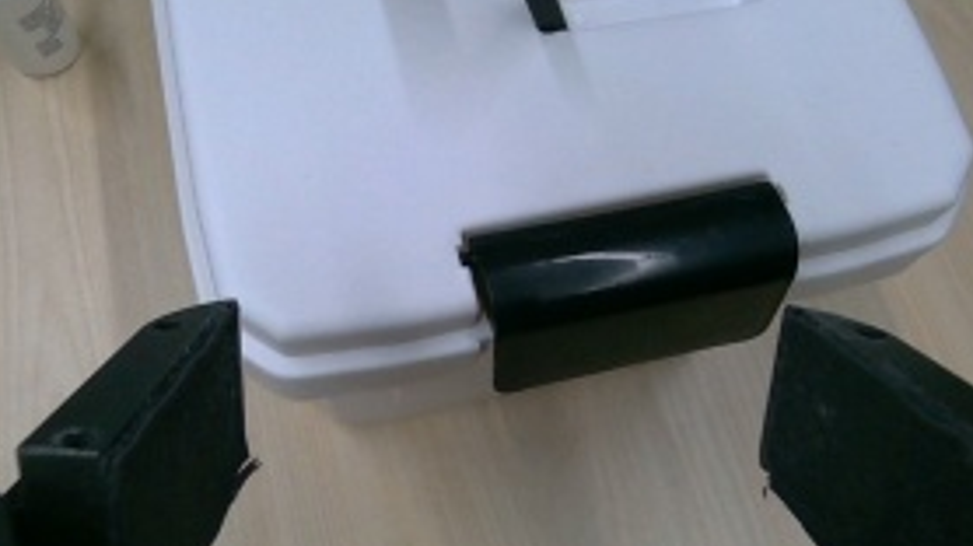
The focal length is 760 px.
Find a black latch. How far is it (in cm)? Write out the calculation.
Location: (628, 285)
Edges: (489, 314), (797, 248)
Span in pixels = √((797 - 489)² + (314 - 248)²) = 315 px
Physical span ≈ 6.7 cm
Depth = focal length · physical span / span in pixels = 760 · 6.7 / 315 = 16.2 cm
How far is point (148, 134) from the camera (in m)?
0.32
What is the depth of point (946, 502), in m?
0.07
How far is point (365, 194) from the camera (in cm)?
15.7
